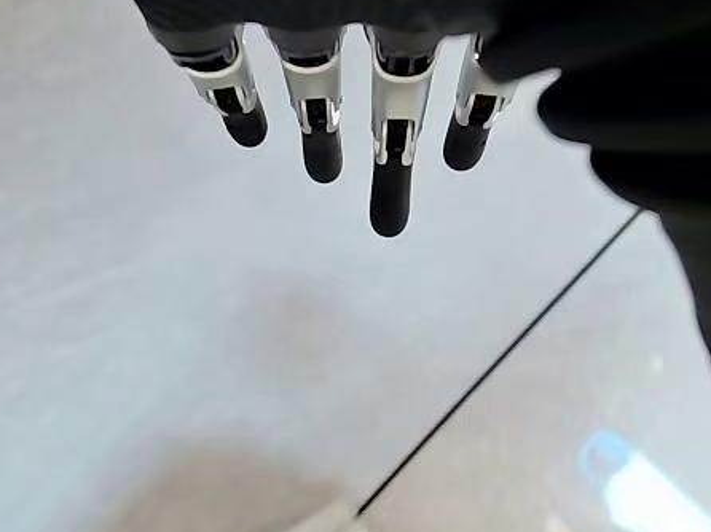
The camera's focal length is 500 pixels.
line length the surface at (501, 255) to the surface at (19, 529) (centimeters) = 62
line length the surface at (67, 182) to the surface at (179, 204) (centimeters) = 18
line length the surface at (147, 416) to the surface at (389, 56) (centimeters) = 57
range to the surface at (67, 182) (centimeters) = 72
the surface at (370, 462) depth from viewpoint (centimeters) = 53
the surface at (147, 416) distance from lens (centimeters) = 58
